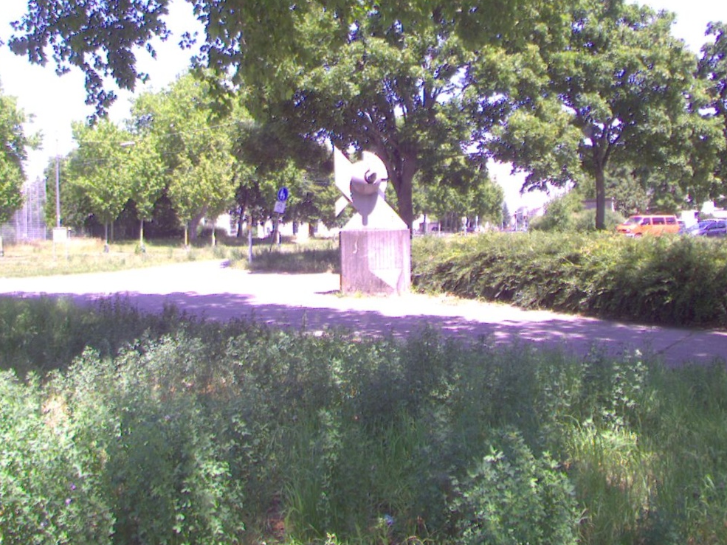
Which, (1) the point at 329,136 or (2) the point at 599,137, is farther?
(2) the point at 599,137

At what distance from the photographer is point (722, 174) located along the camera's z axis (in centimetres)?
3478

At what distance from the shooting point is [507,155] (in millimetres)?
23598

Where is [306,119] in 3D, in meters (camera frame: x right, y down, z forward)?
(-1.85, -4.77, 23.20)

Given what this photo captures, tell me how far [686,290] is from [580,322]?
157cm

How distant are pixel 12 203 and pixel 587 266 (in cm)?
4081

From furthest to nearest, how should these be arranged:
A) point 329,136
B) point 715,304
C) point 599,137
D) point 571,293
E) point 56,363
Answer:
1. point 599,137
2. point 329,136
3. point 571,293
4. point 715,304
5. point 56,363

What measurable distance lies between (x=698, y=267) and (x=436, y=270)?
6364 mm

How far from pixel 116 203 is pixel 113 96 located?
38.0 meters

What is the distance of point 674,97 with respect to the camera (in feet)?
95.5

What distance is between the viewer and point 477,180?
101ft

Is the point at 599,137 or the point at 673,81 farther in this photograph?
the point at 599,137

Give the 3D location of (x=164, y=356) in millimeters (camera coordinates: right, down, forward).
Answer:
(-1930, 783, 6925)

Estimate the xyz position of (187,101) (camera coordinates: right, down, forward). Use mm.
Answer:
(-15043, -14038, 60469)

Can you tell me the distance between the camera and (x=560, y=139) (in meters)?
23.4

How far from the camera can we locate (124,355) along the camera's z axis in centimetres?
705

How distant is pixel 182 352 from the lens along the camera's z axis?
684 centimetres

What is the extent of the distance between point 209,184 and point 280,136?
70.3 ft

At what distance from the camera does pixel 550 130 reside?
863 inches

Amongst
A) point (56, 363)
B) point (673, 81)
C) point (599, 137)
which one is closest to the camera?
point (56, 363)

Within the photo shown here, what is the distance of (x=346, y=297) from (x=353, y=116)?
11853 mm

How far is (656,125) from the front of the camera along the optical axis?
26.6m

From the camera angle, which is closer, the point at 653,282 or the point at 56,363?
the point at 56,363
